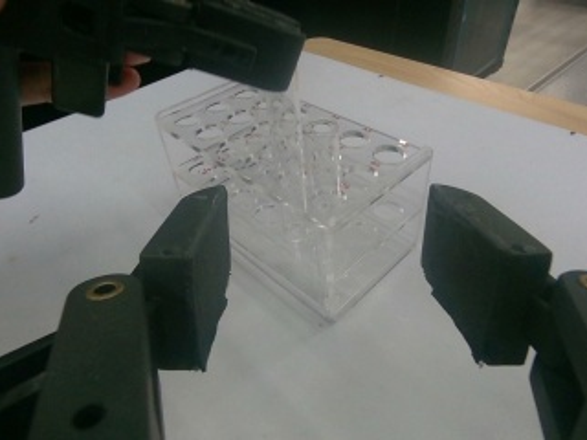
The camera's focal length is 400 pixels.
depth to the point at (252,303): 23.1 cm
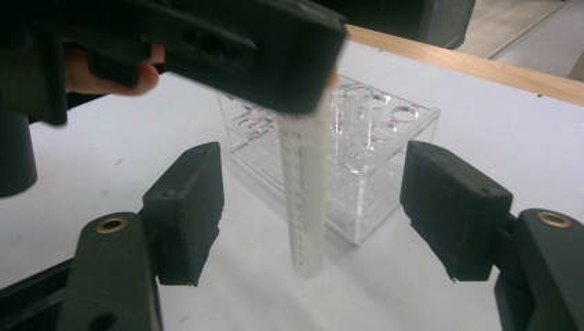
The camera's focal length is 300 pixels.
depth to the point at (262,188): 25.5 cm
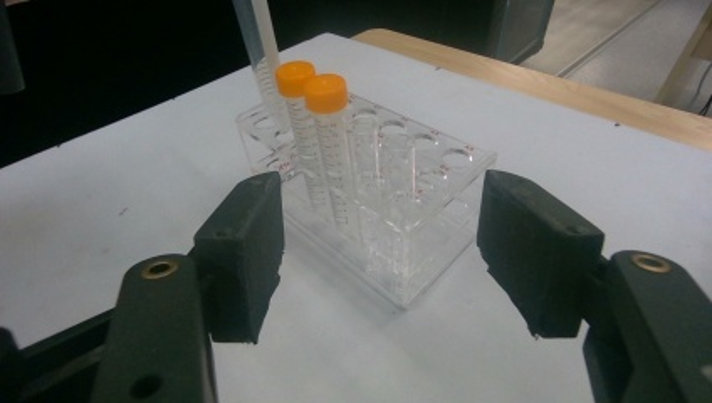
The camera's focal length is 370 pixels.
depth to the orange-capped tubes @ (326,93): 16.9 cm
